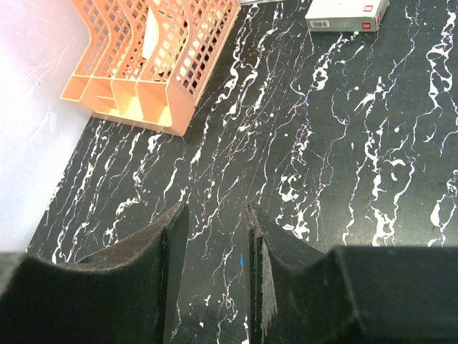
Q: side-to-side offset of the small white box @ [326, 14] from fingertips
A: Right 17 cm
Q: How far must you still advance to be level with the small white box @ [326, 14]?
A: 41 cm
